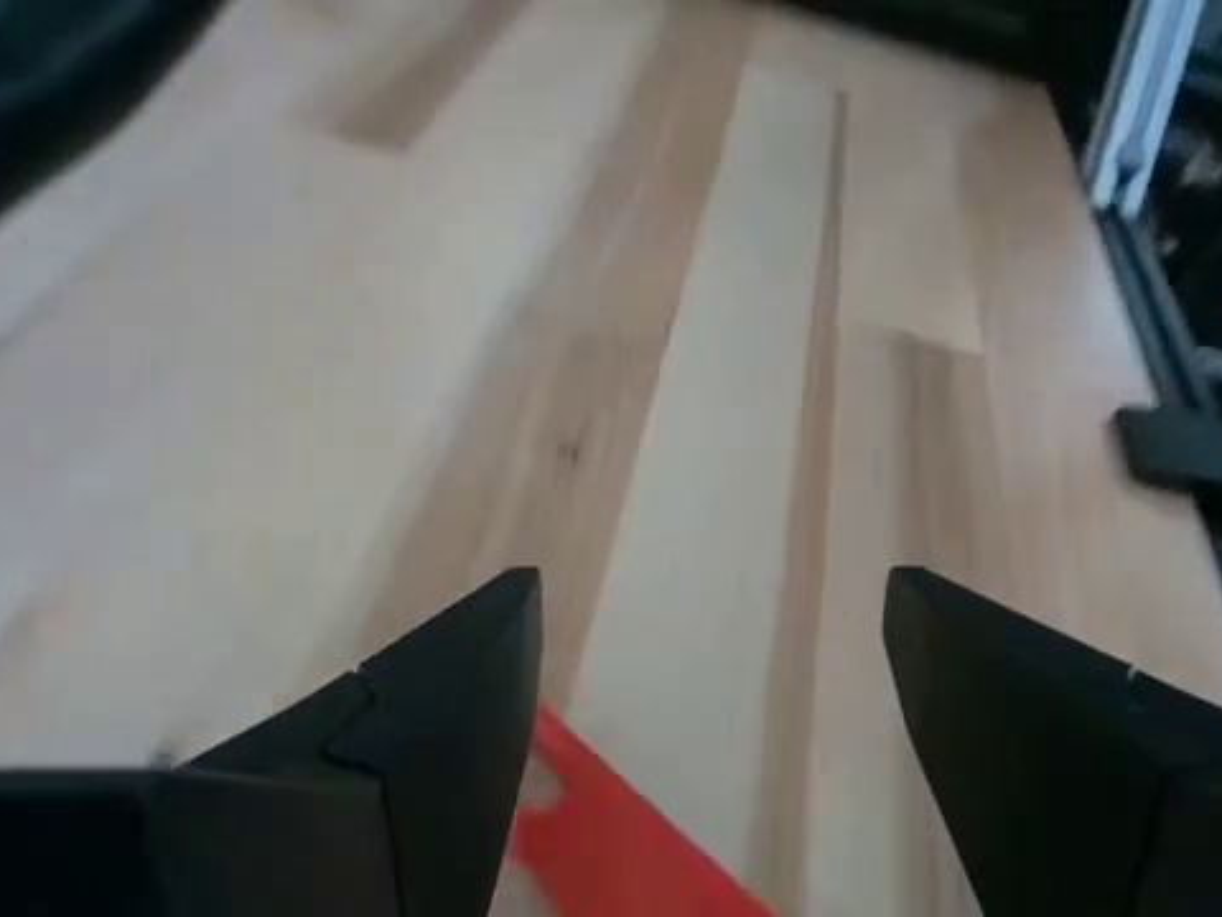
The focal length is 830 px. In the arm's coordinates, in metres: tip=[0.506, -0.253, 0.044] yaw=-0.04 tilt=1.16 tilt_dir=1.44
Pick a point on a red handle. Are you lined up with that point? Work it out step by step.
Red handle: at (599, 829)
Spot straight below the gripper: (661, 748)
Offset right in the image ≈ -0.010 m
Offset up in the image ≈ -0.015 m
Image right, in the arm's axes = (cos(yaw), sin(yaw)) = (cos(-0.04), sin(-0.04)) = (0.999, -0.040)
Image up, in the arm's axes = (-sin(yaw), cos(yaw)) = (0.040, 0.999)
Move = offset right * image right + offset up * image up = -0.010 * (0.999, -0.040) + (-0.015) * (0.040, 0.999) = (-0.011, -0.015) m
New position = tip + move = (0.506, -0.253) + (-0.011, -0.015) = (0.495, -0.268) m
Length of the move = sqrt((-0.011)^2 + (-0.015)^2) = 0.019 m
Lined up (within 0.02 m)? 0.019 < 0.02, so yes
